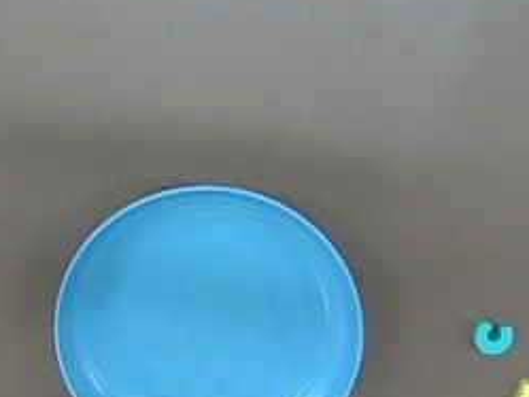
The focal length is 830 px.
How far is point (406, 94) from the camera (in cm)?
51.6
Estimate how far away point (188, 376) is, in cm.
55.6
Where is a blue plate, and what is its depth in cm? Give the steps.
Location: (207, 321)
Endpoints: (56, 330), (362, 330)
Size in the image = 362 - 56 = 306 px
Physical size ≈ 19.7 cm
Depth = focal length · physical size / size in the image = 830 · 19.7 / 306 = 53.4 cm
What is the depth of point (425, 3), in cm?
50.4
